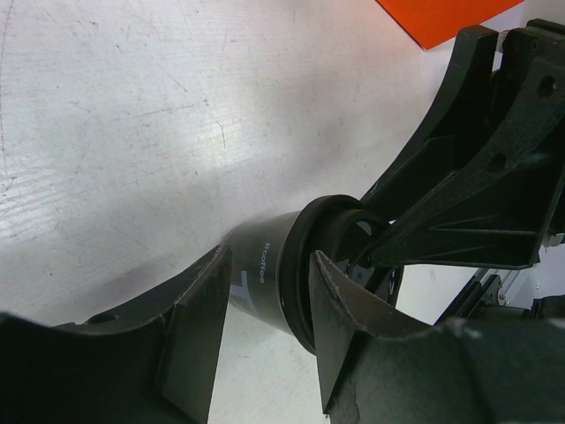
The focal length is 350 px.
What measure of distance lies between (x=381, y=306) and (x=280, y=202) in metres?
0.209

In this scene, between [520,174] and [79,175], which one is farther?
[79,175]

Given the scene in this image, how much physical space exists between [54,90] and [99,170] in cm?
4.9

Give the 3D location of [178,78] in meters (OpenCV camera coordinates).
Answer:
(-0.071, -0.096, 0.240)

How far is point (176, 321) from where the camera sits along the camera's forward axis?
0.076 metres

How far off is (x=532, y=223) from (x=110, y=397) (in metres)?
0.183

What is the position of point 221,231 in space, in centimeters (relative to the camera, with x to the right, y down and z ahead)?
(-4.3, 1.2, 25.3)

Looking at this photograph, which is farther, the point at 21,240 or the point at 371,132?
the point at 371,132

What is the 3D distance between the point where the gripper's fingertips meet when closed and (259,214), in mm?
128

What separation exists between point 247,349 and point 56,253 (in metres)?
0.146

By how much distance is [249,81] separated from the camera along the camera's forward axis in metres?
0.278

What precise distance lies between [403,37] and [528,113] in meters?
0.354

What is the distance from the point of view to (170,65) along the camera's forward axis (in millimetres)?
237

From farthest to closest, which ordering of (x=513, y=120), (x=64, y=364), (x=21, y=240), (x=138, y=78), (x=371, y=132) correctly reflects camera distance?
(x=371, y=132) → (x=138, y=78) → (x=21, y=240) → (x=513, y=120) → (x=64, y=364)

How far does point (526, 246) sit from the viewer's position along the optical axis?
170mm

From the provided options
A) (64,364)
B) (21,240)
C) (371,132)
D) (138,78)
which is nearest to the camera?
(64,364)

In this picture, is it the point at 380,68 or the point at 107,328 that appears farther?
the point at 380,68

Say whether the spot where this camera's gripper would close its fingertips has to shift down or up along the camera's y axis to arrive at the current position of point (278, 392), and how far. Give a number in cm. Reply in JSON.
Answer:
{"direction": "down", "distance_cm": 12.4}

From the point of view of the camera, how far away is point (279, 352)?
0.917ft

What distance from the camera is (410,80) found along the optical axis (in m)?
0.436

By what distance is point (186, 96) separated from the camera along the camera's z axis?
0.797 ft

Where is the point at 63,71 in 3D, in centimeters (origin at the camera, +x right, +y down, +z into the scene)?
(-12.4, -8.2, 19.5)

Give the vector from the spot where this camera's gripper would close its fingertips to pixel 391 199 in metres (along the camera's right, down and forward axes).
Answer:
(0.073, -0.027, 0.062)

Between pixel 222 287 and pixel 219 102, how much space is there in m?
0.173

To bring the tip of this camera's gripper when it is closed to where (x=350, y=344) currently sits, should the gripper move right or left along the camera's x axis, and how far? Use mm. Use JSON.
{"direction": "right", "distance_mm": 17}

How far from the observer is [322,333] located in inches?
3.95

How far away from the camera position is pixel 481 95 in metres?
0.179
